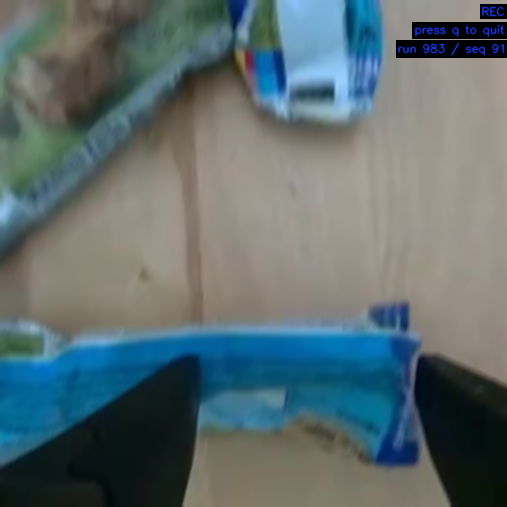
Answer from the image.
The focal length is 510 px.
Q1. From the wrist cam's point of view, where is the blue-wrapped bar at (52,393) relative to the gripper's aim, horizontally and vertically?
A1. Adjust 2.2 inches to the left and 0.2 inches down.

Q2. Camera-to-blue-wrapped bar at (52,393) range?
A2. That's 4.4 inches.

